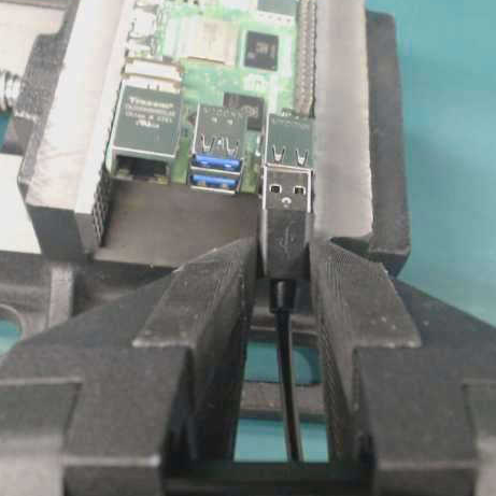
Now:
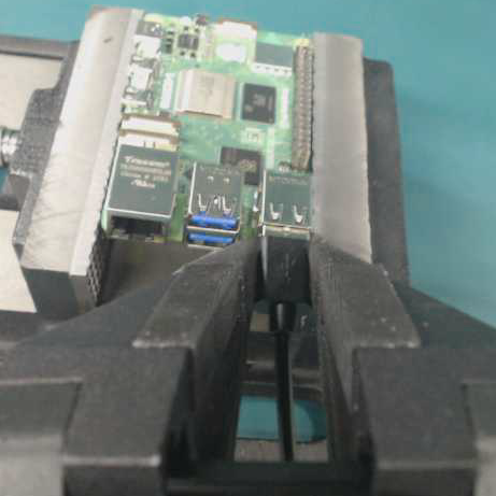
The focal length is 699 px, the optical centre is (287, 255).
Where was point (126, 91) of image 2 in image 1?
[129, 36]
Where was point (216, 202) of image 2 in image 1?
[220, 143]
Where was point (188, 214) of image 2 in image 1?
[192, 154]
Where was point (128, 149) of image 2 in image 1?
[132, 90]
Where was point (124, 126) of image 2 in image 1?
[127, 70]
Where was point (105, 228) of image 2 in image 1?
[110, 168]
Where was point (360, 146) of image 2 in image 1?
[362, 95]
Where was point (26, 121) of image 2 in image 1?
[29, 65]
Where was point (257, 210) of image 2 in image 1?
[260, 154]
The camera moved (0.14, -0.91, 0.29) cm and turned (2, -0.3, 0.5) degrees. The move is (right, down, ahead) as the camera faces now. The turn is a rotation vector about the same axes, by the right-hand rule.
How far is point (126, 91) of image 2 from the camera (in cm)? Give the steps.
Match in image 1: (129, 36)
Lens distortion: small
With the camera's turn undone = (129, 36) rotated by (-2, 0.3, -0.5) degrees = (133, 64)
Shift in y = 64 - 91 = -27 px
Pixels from centre = 64 - 255 = -191 px
Depth = (focal length * move down - pixels from centre * move ahead) / shift = (699 * (-0.91) - (-191) * 0.29) / (-27) = (-636.09 - (-55.39)) / (-27) = -580.7 / (-27) = 21.5 cm
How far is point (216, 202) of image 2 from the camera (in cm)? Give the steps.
Match in image 1: (220, 143)
Lens distortion: small
With the camera's turn undone = (220, 143) rotated by (-2, 0.3, -0.5) degrees = (223, 169)
Shift in y = 169 - 202 = -33 px
Pixels from centre = 169 - 255 = -86 px
Depth = (focal length * move down - pixels from centre * move ahead) / shift = (699 * (-0.91) - (-86) * 0.29) / (-33) = (-636.09 - (-24.94)) / (-33) = -611.15 / (-33) = 18.5 cm
